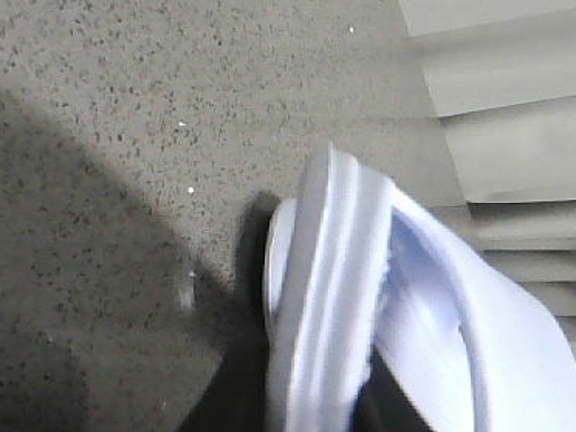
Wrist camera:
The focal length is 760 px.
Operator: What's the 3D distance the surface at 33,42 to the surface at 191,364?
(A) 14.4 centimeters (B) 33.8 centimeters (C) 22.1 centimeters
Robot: A
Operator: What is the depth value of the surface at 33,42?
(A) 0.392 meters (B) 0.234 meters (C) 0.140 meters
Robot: B
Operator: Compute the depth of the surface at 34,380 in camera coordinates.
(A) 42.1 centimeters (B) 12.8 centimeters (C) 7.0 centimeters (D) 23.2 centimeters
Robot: D
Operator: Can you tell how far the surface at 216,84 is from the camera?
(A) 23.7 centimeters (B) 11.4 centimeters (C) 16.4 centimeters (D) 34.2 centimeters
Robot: D
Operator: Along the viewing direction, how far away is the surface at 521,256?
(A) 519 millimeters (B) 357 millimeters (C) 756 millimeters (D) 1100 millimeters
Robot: D
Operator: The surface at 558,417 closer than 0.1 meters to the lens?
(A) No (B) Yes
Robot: A
